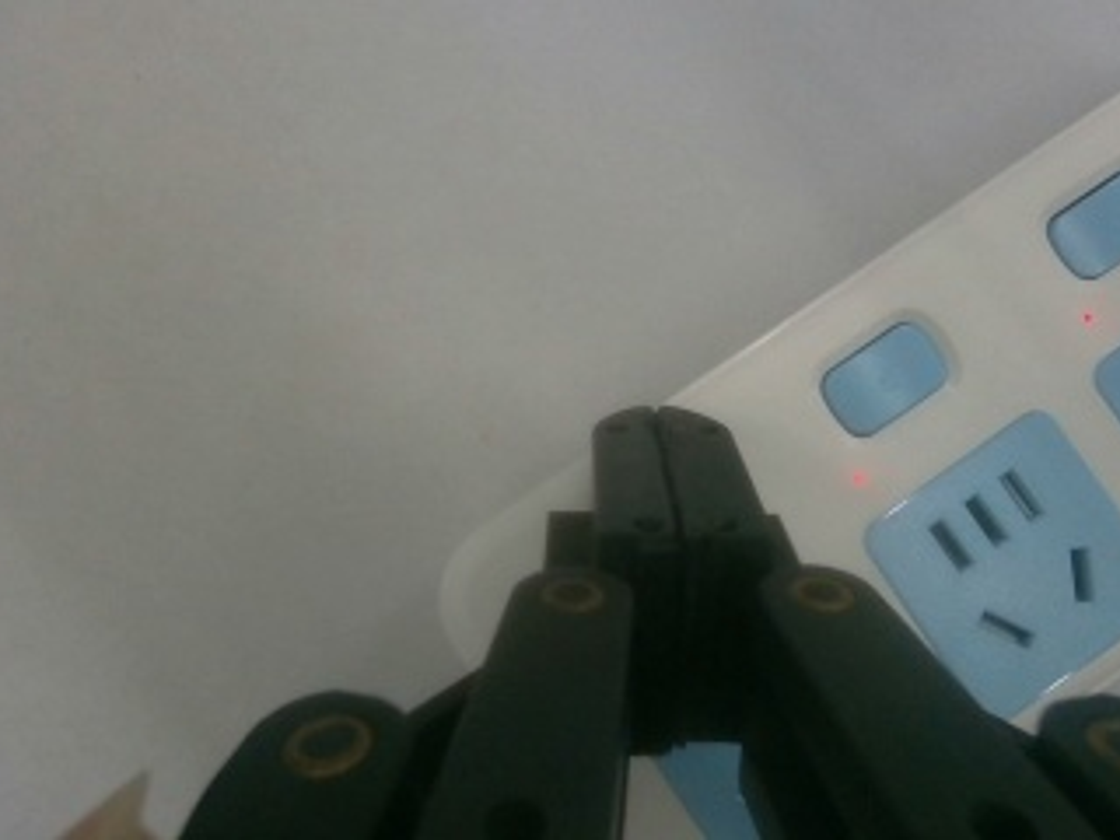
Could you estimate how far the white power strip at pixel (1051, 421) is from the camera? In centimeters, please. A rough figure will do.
11 centimeters
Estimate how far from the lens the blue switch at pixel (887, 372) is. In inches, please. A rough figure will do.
4 inches
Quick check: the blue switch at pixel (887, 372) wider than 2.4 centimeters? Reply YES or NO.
NO
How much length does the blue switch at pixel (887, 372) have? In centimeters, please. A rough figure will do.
2 centimeters
